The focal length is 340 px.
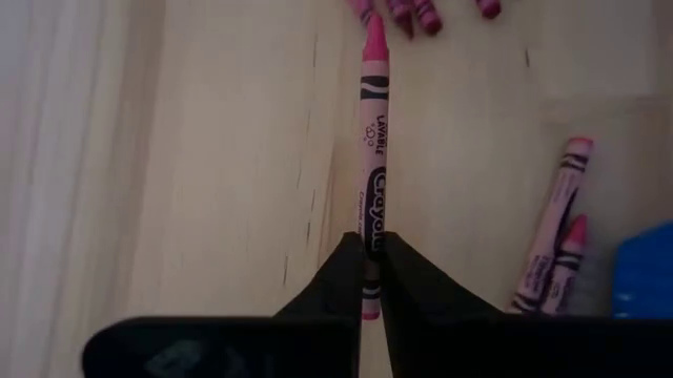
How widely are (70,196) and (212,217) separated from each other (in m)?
0.099

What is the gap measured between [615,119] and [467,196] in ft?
0.221

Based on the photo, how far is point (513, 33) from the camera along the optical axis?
153mm

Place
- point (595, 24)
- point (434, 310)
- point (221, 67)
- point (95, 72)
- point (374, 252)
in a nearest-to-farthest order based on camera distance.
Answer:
point (434, 310)
point (374, 252)
point (595, 24)
point (221, 67)
point (95, 72)

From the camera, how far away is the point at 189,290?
0.579 ft

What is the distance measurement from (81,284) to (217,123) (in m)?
0.122

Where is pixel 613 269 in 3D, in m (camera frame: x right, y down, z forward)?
(0.108, 0.030, 0.132)

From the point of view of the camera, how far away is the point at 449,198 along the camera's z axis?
15.2 cm

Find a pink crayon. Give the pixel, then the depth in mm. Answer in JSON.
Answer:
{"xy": [373, 138], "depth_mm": 97}

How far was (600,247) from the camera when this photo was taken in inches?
5.34

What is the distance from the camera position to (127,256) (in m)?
0.188

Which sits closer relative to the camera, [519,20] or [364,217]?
[364,217]

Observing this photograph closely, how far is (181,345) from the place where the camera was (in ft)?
0.115

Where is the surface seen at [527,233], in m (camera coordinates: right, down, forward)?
(0.079, 0.018, 0.142)

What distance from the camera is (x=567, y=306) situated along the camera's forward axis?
0.135 metres

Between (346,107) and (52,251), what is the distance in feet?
0.637

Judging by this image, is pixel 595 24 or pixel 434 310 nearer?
pixel 434 310

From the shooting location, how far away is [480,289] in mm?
144
